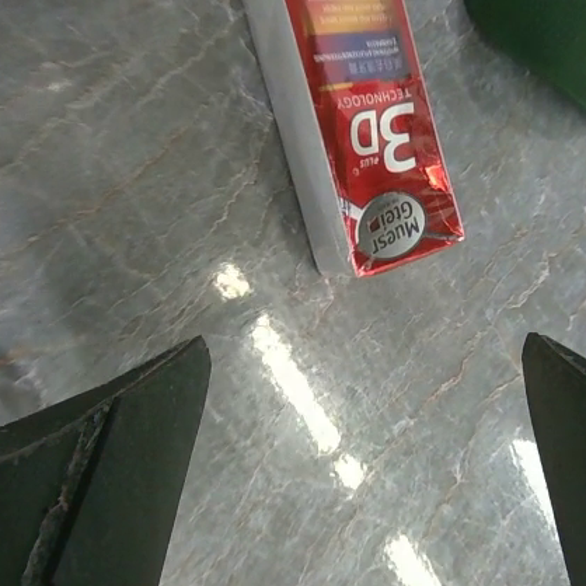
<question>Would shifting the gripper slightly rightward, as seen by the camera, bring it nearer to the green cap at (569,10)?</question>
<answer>yes</answer>
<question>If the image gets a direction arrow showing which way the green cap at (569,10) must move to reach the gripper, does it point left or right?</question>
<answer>left</answer>
